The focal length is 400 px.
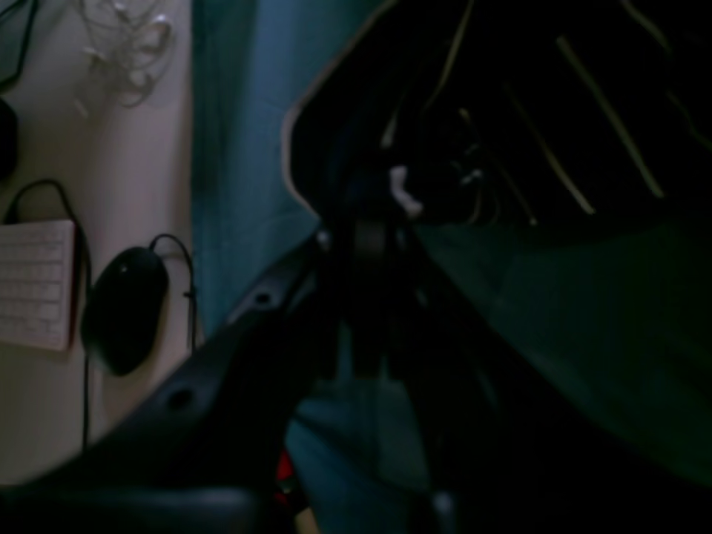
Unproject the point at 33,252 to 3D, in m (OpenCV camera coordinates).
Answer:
(-0.323, -0.014, 0.406)

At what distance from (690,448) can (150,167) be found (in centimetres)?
42.3

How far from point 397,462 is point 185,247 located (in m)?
0.231

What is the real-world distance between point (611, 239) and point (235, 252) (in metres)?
0.239

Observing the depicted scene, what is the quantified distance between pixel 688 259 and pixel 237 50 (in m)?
0.342

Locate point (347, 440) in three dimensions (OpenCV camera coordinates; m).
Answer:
(-0.005, 0.104, 0.241)

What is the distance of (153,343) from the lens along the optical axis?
333mm

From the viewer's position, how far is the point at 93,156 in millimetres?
419

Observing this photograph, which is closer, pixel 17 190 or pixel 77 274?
pixel 77 274

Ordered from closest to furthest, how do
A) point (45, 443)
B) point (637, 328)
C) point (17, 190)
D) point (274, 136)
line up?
point (637, 328) → point (274, 136) → point (45, 443) → point (17, 190)

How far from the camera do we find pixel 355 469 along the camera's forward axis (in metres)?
0.235

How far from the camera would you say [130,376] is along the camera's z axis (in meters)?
0.341

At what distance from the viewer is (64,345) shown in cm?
38.1

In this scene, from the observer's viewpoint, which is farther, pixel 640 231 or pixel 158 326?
pixel 158 326

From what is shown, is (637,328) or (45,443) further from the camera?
(45,443)

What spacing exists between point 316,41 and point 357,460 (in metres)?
0.287

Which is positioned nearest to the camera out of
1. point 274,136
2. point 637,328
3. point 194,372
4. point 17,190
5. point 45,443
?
point 194,372

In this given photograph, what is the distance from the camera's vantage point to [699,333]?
172 mm

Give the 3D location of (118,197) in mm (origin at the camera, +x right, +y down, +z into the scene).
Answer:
(-226, -66, 387)

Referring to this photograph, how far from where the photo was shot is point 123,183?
15.20 inches

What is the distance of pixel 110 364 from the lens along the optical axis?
32.9 centimetres

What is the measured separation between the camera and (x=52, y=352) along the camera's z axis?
1.312 ft

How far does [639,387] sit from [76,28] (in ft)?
2.121
